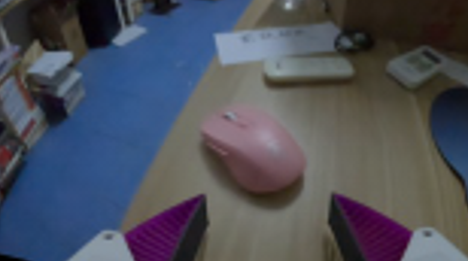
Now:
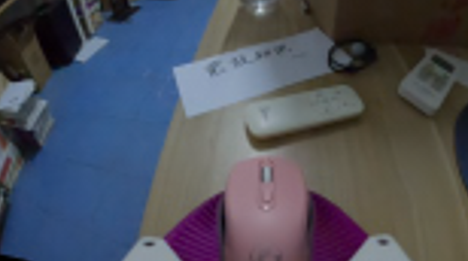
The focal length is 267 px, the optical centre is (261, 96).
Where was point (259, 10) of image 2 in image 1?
[288, 5]
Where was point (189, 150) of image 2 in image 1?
[219, 83]
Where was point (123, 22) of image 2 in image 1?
[163, 15]
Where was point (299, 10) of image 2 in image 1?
[320, 9]
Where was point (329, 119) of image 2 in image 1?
[325, 75]
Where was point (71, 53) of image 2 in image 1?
[109, 36]
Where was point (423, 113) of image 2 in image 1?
[405, 86]
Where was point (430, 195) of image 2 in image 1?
[399, 140]
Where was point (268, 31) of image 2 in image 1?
[292, 20]
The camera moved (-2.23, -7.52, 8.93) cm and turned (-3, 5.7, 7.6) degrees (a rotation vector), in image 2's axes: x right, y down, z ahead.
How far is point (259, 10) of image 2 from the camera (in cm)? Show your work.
Match in image 1: (288, 5)
Lens distortion: too large to triangulate
Depth: about 43.1 cm
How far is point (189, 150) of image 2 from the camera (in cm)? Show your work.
Match in image 1: (219, 83)
Lens distortion: small
Corrected for the turn = (219, 83) rotated by (3, -5.7, -7.6) degrees = (189, 76)
Shift in y = 76 - 150 = -74 px
Pixels from centre = 76 - 96 = -20 px
Depth = (focal length * move down - pixels from centre * move ahead) / shift = (267 * (-7.52) - (-20) * 8.93) / (-74) = (-2007.84 - (-178.6)) / (-74) = -1829.24 / (-74) = 24.7 cm
